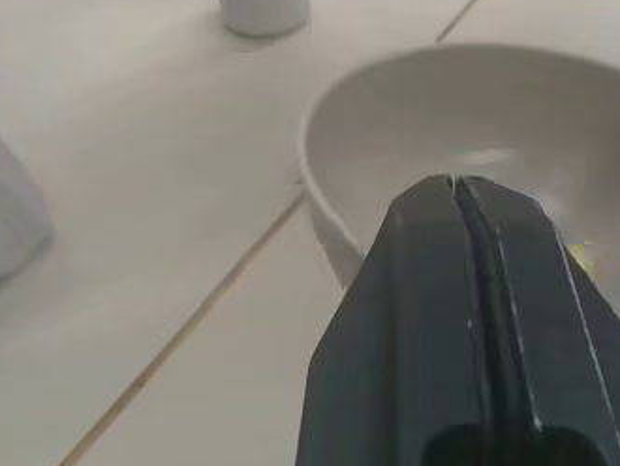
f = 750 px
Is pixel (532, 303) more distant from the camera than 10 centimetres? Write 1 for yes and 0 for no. 0
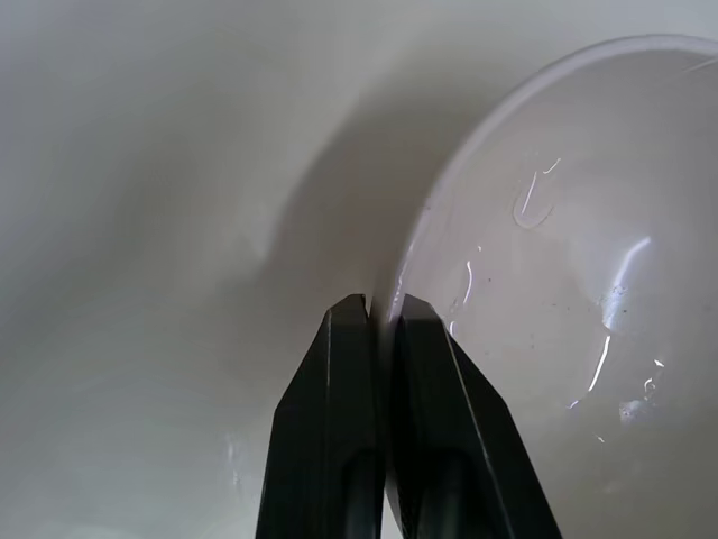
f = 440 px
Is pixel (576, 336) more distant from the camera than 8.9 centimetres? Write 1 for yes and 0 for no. 1
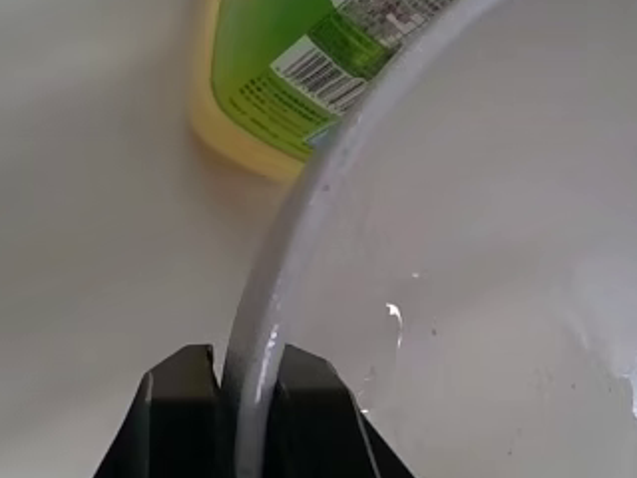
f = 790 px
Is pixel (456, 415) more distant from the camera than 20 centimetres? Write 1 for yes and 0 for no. 0
